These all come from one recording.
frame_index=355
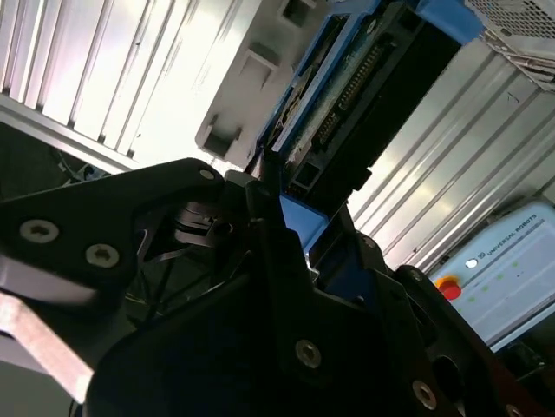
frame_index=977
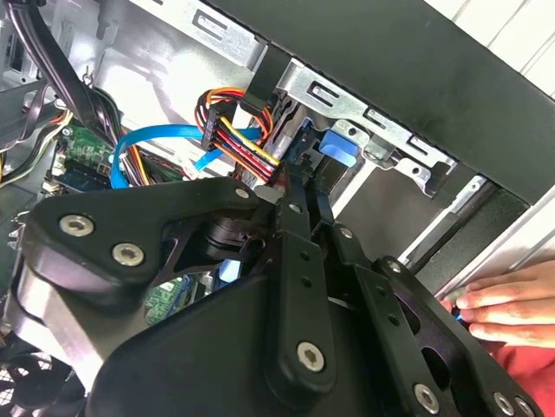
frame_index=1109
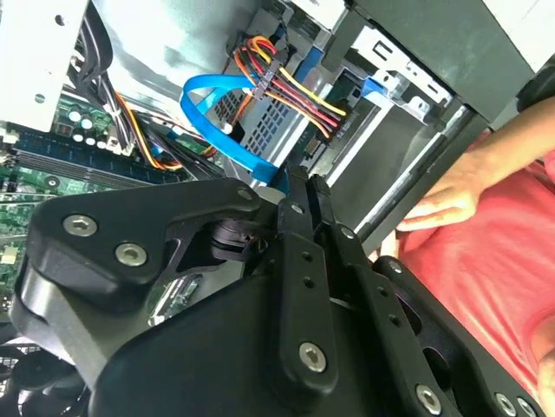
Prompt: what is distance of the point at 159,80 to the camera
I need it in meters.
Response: That's 0.297 metres.

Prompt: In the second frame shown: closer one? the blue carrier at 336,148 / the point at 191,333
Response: The point at 191,333 is nearer the lens.

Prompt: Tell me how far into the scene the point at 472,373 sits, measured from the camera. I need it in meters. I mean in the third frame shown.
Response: Roughly 0.083 metres.

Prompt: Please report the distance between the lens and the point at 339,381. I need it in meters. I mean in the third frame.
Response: Its depth is about 0.068 metres.

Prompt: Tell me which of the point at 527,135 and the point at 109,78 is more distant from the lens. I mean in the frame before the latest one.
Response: The point at 109,78 is further away.

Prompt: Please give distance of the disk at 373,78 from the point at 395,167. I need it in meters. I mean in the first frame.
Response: 0.376 metres or so.

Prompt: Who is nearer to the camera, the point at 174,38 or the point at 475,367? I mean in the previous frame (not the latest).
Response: The point at 475,367 is closer.

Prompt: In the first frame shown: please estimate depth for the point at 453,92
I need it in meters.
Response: Looks like 0.417 metres.

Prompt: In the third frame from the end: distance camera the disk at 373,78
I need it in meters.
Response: That's 0.114 metres.

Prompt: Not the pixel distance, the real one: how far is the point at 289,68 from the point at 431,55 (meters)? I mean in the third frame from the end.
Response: My estimate is 0.309 metres.

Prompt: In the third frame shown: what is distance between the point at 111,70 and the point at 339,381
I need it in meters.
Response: It's about 0.296 metres.

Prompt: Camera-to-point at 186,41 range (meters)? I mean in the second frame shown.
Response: It's 0.275 metres away.

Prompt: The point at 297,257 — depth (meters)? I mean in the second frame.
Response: About 0.089 metres from the camera.

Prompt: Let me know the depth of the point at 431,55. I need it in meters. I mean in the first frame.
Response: Looks like 0.107 metres.

